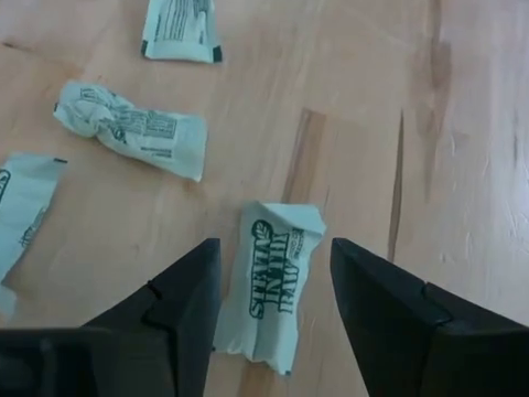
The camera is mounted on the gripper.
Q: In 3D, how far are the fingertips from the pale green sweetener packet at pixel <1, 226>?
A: 8.4 cm
